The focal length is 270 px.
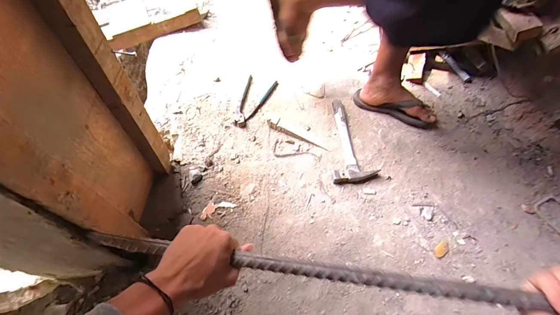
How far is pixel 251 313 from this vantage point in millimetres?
541

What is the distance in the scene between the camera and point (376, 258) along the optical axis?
0.615 meters

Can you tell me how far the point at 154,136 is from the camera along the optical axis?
0.618 metres

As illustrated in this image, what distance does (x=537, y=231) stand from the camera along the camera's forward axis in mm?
687

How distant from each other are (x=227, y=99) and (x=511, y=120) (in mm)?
898

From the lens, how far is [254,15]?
1165 mm

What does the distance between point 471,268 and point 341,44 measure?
850 millimetres

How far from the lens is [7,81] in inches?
12.16

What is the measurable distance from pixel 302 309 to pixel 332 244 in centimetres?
15.4

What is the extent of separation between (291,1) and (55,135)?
0.553m

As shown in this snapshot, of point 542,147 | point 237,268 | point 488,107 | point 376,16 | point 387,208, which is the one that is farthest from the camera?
point 488,107

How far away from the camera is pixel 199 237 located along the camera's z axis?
361 millimetres

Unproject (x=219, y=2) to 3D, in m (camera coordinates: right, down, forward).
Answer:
(-0.281, -0.716, 1.228)

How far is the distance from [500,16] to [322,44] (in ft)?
1.813

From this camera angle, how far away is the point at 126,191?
1.841 feet

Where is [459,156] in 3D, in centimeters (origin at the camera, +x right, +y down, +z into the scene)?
(54.0, -0.3, 79.9)

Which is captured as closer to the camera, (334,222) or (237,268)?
(237,268)

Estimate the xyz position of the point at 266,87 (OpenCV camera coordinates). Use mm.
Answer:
(-46, -240, 907)

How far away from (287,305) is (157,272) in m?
0.330

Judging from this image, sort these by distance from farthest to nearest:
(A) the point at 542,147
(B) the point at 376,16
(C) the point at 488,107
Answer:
1. (C) the point at 488,107
2. (A) the point at 542,147
3. (B) the point at 376,16

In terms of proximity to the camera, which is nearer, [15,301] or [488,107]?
[15,301]

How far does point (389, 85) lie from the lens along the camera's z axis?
2.533 feet
